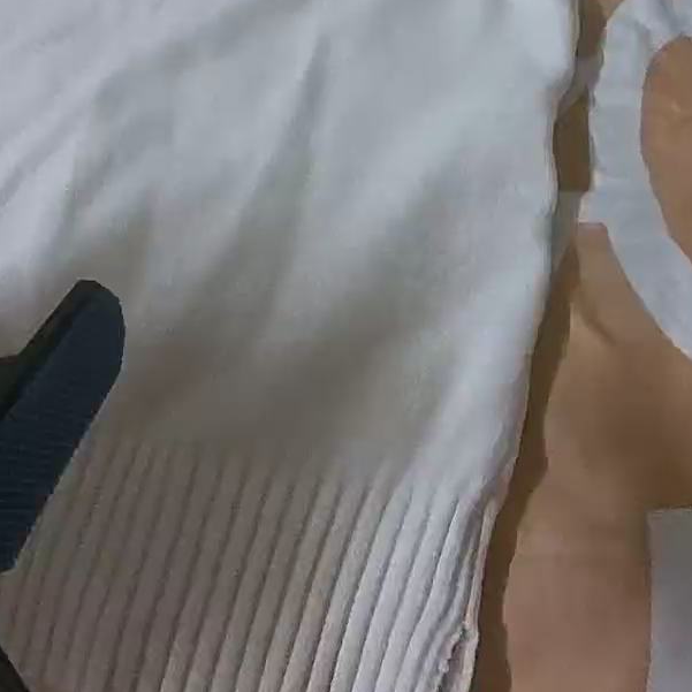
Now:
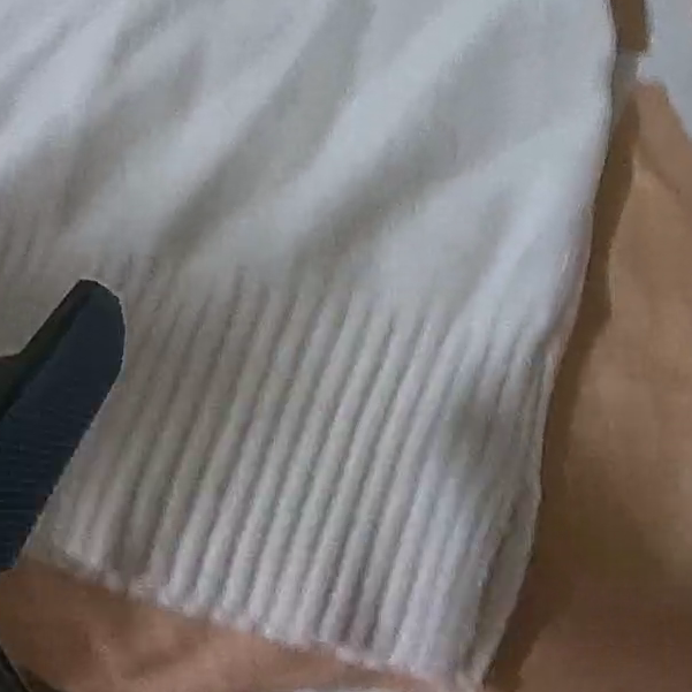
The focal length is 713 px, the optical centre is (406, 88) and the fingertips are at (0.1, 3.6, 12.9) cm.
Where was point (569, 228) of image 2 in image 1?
[504, 394]
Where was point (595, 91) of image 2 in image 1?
[534, 244]
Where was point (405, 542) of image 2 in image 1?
[359, 680]
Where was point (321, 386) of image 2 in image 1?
[278, 547]
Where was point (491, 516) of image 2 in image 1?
[433, 658]
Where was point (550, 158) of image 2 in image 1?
[488, 322]
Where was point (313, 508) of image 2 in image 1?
[276, 653]
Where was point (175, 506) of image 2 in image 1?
[155, 649]
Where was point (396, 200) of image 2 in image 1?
[341, 371]
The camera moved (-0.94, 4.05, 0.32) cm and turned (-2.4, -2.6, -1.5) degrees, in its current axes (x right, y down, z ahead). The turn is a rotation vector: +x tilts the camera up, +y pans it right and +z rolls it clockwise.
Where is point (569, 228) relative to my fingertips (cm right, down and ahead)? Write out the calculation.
Same point in image 1: (504, 394)
Lens distortion: too large to triangulate
Estimated depth ≈ 18.2 cm
Right of the camera ≈ 4.3 cm
Down from the camera ≈ 3.7 cm
From the fingertips = (right, down, depth) - fingertips = (4.3, 3.7, 18.2) - (0.1, 3.6, 12.9) = (4.2, 0.1, 5.3) cm
Would closing now pinch that exact spot? no
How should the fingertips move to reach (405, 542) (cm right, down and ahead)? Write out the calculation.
Same point in image 1: (359, 680)
Lens distortion: too large to triangulate
Estimated depth ≈ 13.3 cm
Right of the camera ≈ 0.0 cm
Down from the camera ≈ 9.9 cm
From the fingertips = (right, down, depth) - fingertips = (0.0, 9.9, 13.3) - (0.1, 3.6, 12.9) = (-0.1, 6.3, 0.4) cm
Would closing now pinch that exact spot? no
